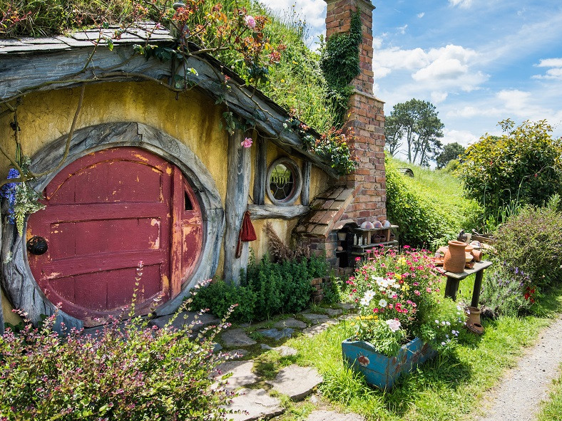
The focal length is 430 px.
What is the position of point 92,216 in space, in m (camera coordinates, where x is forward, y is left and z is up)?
(4.94, 2.00, -0.06)

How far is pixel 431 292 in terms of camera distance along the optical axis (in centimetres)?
451

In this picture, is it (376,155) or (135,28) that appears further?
(376,155)

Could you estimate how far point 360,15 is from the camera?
7.50 m

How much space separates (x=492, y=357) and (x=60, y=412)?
463cm

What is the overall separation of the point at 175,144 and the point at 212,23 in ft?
5.31

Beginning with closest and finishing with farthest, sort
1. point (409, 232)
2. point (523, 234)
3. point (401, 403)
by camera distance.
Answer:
point (401, 403) < point (523, 234) < point (409, 232)

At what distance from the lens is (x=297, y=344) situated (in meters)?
4.98

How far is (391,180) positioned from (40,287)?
6.92m

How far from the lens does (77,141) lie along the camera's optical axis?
464 cm

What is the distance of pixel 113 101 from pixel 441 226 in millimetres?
7189

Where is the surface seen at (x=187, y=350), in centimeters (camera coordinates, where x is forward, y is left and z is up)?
(258, 52, -82)

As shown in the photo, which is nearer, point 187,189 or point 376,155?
point 187,189

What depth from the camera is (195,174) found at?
221 inches

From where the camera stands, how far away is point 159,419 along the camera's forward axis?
2132 millimetres

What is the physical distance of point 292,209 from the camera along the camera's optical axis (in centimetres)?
661

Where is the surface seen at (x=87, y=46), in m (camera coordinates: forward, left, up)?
(4.19, 1.74, 1.52)

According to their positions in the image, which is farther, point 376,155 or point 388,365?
point 376,155

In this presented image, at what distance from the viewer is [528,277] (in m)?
6.65

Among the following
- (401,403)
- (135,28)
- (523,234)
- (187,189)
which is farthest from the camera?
(523,234)

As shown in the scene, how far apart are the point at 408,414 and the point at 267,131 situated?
12.6 ft

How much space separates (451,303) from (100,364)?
3959 millimetres

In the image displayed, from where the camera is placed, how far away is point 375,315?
4.24 m
